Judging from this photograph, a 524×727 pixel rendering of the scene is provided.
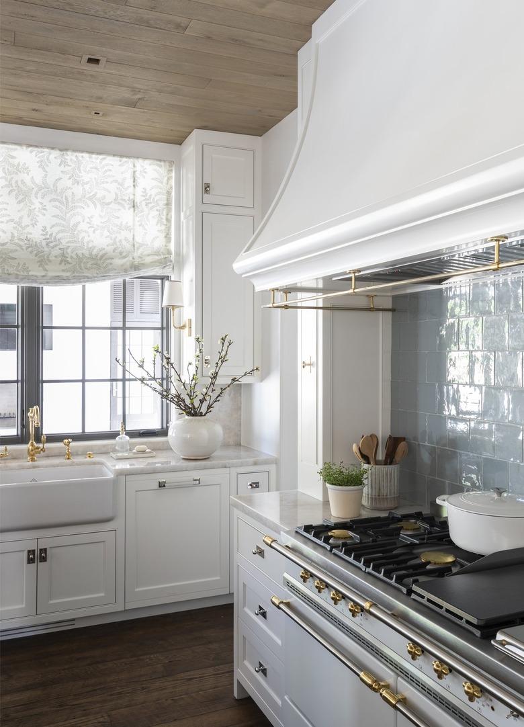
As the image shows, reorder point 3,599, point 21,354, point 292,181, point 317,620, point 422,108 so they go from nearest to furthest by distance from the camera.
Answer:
point 422,108 → point 317,620 → point 292,181 → point 3,599 → point 21,354

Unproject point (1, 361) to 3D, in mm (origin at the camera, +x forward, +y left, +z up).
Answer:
(3838, 1597, 10)

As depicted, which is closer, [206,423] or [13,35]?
[13,35]

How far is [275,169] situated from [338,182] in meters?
2.03

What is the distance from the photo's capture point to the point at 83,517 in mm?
3285

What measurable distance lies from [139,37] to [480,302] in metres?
1.79

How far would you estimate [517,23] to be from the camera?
134 centimetres

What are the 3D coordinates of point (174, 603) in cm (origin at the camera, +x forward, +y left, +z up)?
(357, 50, -137)

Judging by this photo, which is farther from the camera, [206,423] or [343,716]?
[206,423]

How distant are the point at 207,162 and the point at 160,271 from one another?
759mm

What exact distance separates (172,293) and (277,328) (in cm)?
68

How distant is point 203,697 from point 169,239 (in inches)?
107

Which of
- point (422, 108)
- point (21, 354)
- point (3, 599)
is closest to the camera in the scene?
point (422, 108)

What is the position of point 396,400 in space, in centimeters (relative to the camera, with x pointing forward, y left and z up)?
(256, -55, -15)

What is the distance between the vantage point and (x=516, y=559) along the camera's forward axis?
61.8 inches

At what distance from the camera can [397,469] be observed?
2.33 m

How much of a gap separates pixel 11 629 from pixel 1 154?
2654 millimetres

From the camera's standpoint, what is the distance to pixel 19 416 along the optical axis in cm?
385

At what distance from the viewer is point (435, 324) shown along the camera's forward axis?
2.33 metres

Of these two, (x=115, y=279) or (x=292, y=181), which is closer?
(x=292, y=181)

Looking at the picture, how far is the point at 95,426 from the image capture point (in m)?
4.06

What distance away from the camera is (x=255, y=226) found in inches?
155

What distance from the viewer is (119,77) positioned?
3.03m
